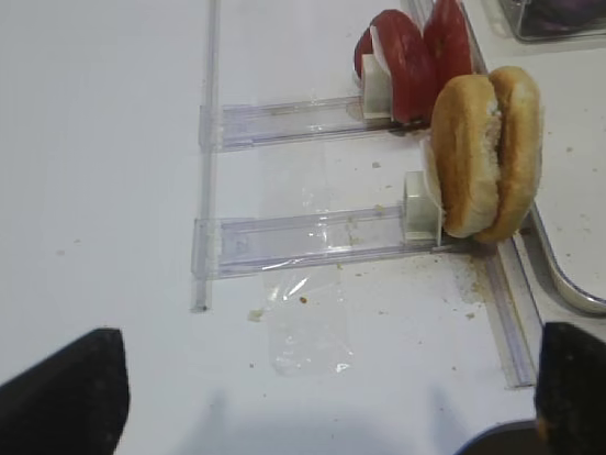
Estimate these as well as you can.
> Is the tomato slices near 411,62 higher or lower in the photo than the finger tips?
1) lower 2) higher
2) higher
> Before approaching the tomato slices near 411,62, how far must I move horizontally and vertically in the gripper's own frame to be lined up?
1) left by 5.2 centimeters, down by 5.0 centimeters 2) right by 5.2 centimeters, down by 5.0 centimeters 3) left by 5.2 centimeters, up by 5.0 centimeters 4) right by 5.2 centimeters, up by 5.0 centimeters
4) right by 5.2 centimeters, up by 5.0 centimeters
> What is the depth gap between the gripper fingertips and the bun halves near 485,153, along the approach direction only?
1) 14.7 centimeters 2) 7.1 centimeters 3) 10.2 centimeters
1) 14.7 centimeters
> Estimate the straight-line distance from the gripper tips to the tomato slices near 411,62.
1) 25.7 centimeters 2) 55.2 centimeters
1) 25.7 centimeters
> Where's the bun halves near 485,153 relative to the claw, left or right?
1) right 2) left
1) right
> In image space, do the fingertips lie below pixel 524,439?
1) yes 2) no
2) no
